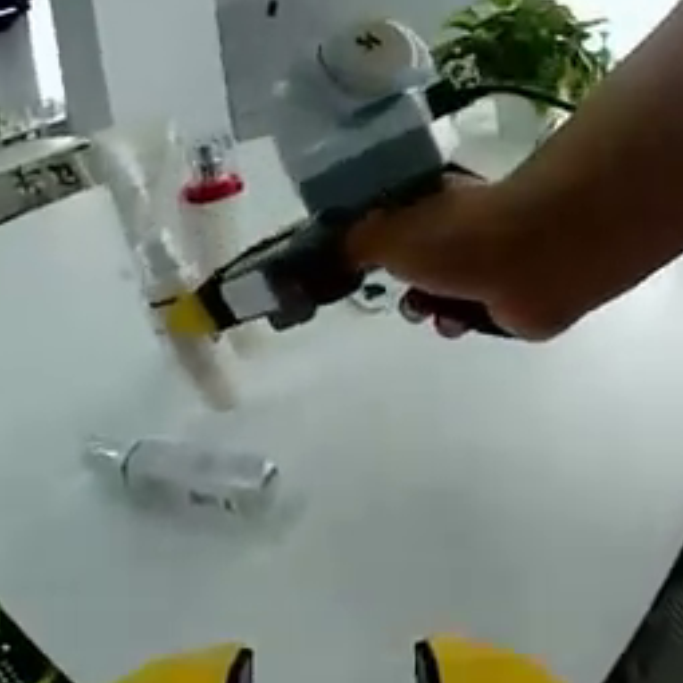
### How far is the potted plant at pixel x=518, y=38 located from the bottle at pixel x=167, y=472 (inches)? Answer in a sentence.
The Euclidean distance from the potted plant at pixel x=518, y=38 to the bottle at pixel x=167, y=472 measures 42.7 inches.

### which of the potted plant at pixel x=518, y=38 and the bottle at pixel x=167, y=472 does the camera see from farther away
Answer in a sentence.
Of the pair the potted plant at pixel x=518, y=38 and the bottle at pixel x=167, y=472, the one farther out is the potted plant.

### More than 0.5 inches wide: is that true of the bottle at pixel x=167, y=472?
Yes

